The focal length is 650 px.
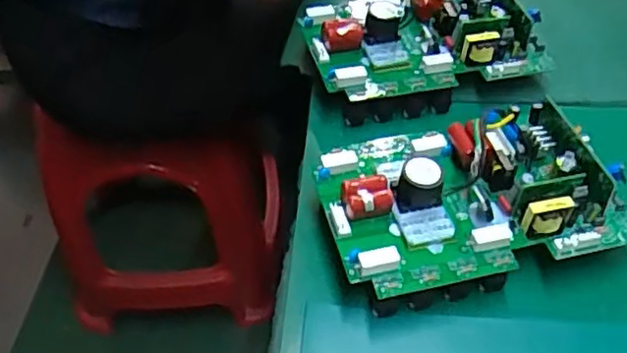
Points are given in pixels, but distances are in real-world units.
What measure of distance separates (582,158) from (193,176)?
62.9 cm

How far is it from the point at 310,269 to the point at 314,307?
2.6 centimetres

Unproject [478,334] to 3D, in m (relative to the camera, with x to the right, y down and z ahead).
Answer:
(0.093, 0.090, 0.368)

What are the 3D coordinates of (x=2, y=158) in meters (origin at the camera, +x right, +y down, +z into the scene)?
(-0.751, -0.043, 1.579)

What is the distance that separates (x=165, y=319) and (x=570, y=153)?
0.905 metres

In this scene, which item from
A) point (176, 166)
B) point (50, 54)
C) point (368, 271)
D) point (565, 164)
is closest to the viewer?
point (368, 271)

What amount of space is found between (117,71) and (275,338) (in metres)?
0.558

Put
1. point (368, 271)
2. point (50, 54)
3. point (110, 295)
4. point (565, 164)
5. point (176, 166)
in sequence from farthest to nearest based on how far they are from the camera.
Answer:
point (110, 295) > point (176, 166) > point (50, 54) > point (565, 164) > point (368, 271)

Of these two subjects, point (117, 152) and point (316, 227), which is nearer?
point (316, 227)

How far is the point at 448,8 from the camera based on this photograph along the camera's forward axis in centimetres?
51.3

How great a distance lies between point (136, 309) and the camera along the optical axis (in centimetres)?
113.1

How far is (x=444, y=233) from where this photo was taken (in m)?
0.378

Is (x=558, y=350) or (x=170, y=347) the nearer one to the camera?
(x=558, y=350)

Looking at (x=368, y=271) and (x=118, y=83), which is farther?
(x=118, y=83)

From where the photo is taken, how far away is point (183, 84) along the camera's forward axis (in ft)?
2.712

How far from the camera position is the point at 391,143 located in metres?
0.429

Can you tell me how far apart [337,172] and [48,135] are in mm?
642

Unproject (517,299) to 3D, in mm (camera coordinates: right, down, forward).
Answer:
(120, 73, 384)

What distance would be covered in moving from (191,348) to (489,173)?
862 mm

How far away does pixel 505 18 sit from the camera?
49.5 centimetres

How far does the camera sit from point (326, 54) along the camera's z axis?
48.7 cm

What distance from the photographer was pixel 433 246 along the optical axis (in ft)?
1.229

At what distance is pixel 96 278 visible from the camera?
42.86 inches
